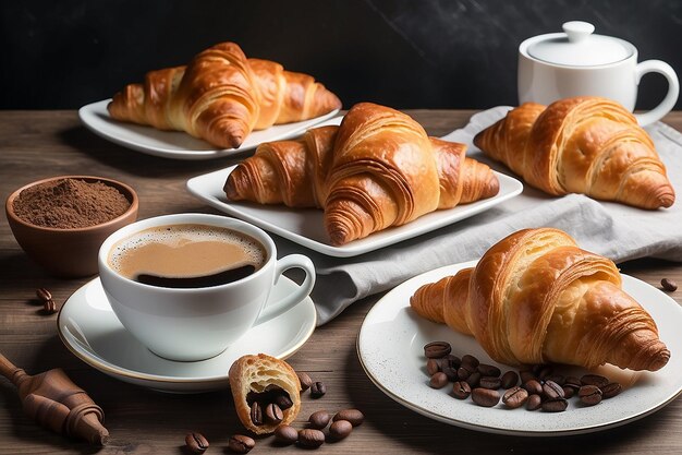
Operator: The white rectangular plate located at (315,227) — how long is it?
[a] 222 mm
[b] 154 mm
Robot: a
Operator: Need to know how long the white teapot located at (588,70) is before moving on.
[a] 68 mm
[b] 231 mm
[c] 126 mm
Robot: c
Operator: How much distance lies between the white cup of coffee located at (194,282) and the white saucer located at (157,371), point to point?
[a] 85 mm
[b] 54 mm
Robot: b
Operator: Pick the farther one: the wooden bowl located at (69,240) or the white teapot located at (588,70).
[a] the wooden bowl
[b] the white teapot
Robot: b
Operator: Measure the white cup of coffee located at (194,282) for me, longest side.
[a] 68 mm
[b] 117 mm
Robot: b
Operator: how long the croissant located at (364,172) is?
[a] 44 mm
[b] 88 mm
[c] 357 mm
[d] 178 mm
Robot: d
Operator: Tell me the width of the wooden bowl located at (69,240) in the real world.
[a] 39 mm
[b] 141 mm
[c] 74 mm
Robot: c
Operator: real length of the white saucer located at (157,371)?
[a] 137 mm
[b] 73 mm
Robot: a
